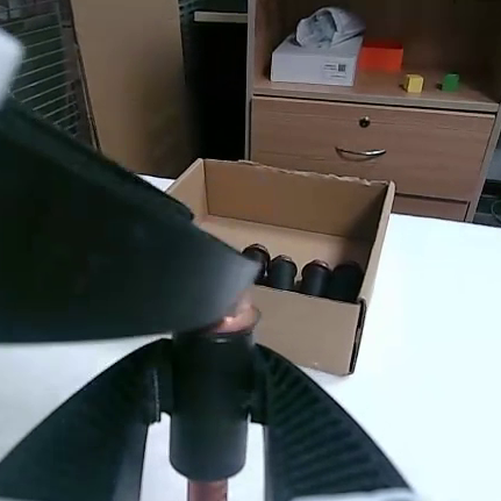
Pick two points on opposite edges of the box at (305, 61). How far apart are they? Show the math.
True size ≈ 18.2 cm
Opposite edges: (272, 61), (356, 61)
Apparent size = 356 − 272 = 84 px
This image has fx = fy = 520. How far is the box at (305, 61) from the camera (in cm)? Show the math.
Depth = focal length × true size ÷ apparent size = 520 × 18.2 ÷ 84 = 112.7 cm
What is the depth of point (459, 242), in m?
0.406
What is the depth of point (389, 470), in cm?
8.9
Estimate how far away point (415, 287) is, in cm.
35.9
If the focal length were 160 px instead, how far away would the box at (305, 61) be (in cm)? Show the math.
Depth = focal length × true size ÷ apparent size = 160 × 18.2 ÷ 84 = 34.7 cm
